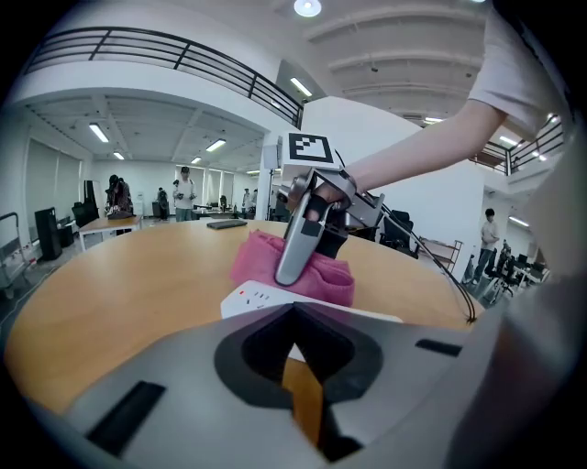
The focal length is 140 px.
The depth of pixel (403, 219) is 192 centimetres.
In this image, the depth of pixel (195, 321) is roughly 12 centimetres.
The nearer to the camera, of pixel (168, 253) and pixel (206, 169), is pixel (168, 253).
Ranking pixel (216, 160) and pixel (409, 308) by depth, the farther comes out as pixel (216, 160).
The distance from the camera to pixel (219, 115) comes out to 209 centimetres.
